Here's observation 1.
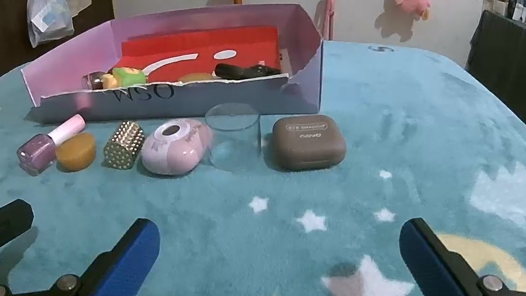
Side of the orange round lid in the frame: left.
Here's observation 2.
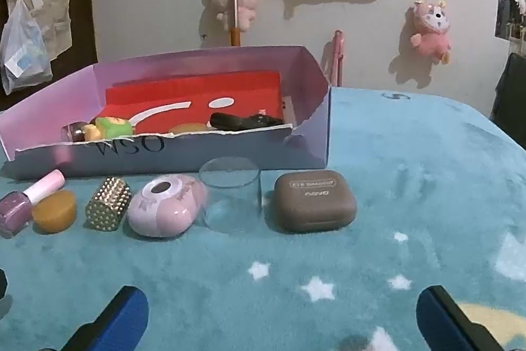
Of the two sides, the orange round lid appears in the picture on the left.
